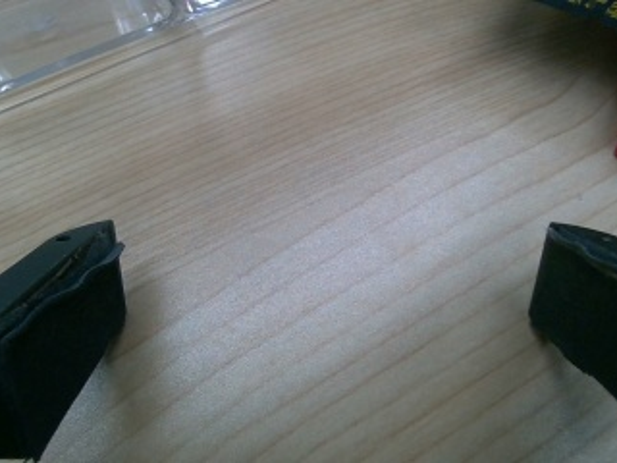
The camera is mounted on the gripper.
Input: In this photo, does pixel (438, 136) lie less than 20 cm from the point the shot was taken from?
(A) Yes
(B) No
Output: (A) Yes
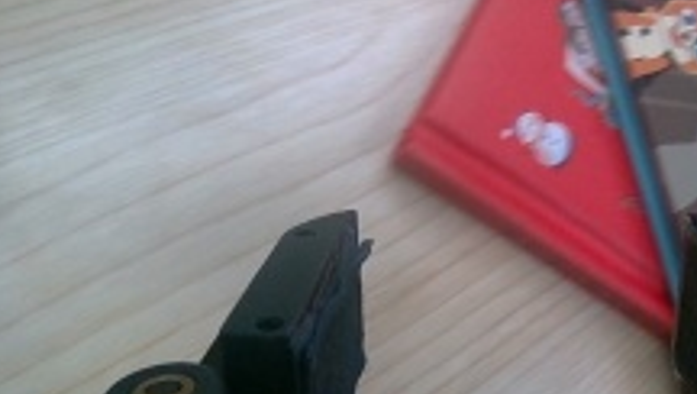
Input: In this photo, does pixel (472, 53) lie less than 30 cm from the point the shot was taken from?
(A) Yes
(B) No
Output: (A) Yes
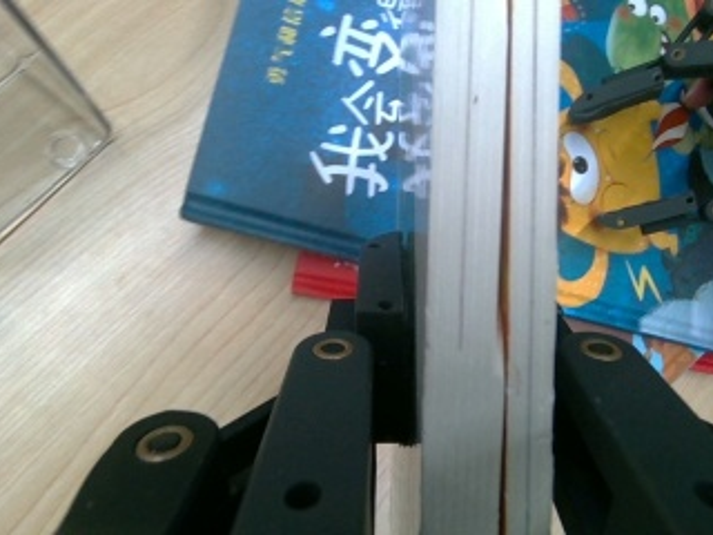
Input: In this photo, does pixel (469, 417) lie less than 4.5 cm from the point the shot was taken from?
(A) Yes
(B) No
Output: (B) No
